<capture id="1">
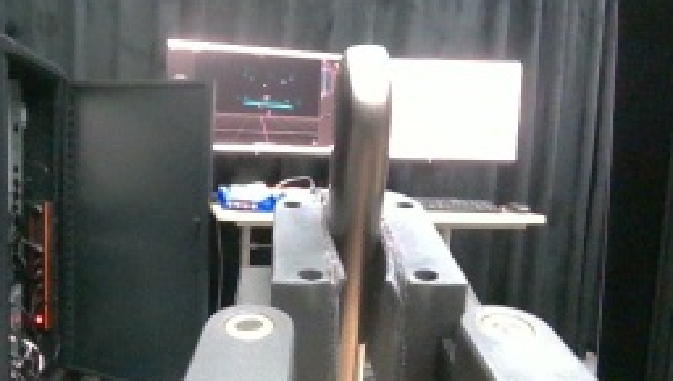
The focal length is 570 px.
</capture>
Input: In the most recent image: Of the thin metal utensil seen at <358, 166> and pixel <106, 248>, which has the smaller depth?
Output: The thin metal utensil seen at <358, 166>.
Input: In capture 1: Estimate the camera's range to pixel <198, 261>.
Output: About 1.63 m.
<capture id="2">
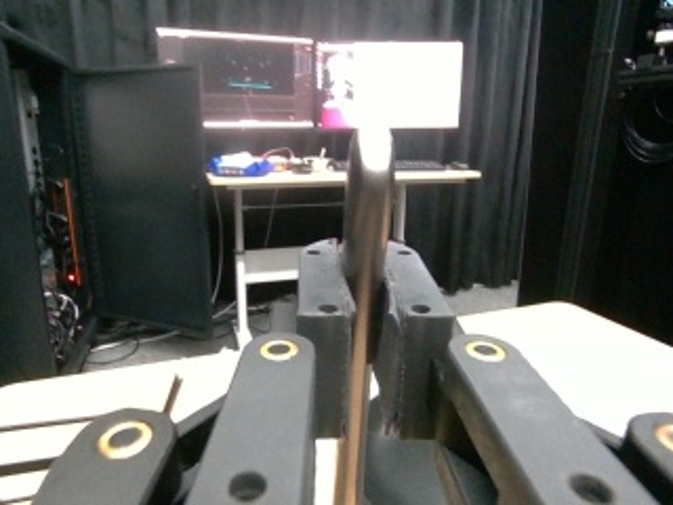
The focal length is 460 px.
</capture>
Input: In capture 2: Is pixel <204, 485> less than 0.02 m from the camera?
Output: No.
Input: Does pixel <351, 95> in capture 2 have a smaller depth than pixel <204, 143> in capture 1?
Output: No.
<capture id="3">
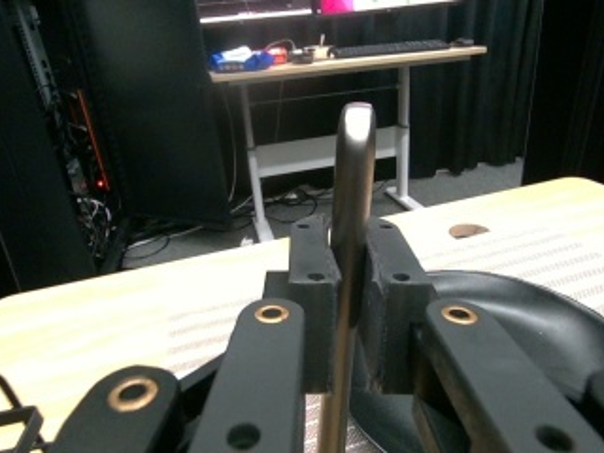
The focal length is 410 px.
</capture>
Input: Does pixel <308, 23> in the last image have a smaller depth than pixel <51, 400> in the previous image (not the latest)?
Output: No.
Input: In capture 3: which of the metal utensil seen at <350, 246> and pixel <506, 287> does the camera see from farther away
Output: Pixel <506, 287>.
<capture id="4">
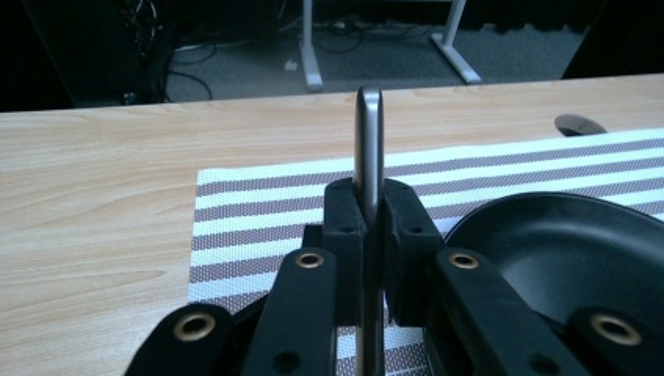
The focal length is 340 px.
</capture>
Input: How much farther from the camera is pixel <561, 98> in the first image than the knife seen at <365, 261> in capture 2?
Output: 2.42 m.
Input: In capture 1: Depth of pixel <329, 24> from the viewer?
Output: About 2.12 m.
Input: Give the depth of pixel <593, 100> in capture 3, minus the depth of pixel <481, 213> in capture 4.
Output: 1.06 m.
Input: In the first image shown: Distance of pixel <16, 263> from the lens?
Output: About 1.73 m.
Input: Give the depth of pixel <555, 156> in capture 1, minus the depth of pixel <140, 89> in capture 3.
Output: 0.97 m.
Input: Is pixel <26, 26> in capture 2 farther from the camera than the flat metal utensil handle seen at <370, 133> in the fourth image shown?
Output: Yes.
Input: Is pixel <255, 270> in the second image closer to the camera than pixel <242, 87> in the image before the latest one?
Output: No.
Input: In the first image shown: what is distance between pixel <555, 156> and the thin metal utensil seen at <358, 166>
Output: About 2.61 m.
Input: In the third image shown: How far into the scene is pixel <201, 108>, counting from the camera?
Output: About 1.48 m.
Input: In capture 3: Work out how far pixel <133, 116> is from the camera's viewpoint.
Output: About 1.64 m.
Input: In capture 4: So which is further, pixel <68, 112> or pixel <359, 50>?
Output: Pixel <359, 50>.
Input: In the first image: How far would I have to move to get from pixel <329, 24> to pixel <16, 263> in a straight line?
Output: About 1.36 m.
